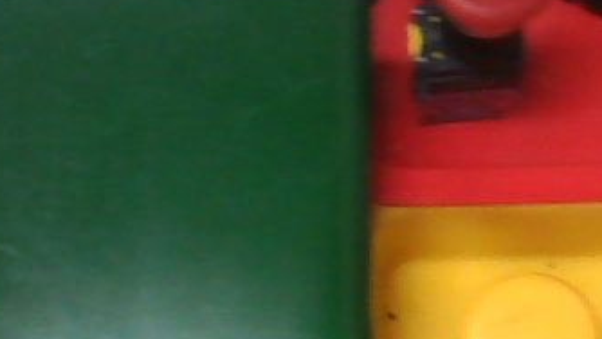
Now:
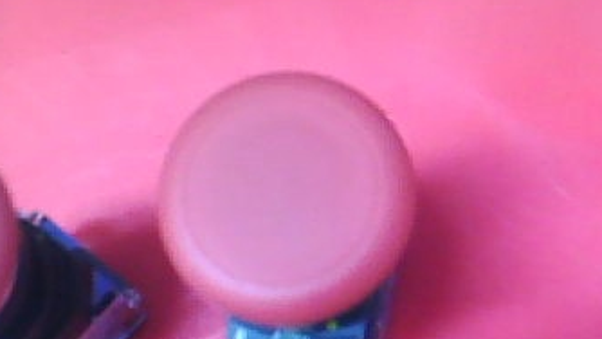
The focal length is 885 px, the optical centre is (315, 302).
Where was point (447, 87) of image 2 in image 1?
out of view
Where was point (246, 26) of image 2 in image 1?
out of view
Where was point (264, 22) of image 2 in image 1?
out of view
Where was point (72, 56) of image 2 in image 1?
out of view
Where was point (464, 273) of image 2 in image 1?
out of view
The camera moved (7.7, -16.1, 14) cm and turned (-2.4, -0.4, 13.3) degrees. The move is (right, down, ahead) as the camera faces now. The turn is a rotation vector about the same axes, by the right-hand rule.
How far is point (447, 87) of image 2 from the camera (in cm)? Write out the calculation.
In image 1: out of view, so can't triangulate
Estimated depth ≈ 21.1 cm
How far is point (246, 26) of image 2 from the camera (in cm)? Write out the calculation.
In image 1: out of view, so can't triangulate
Estimated depth ≈ 21.9 cm
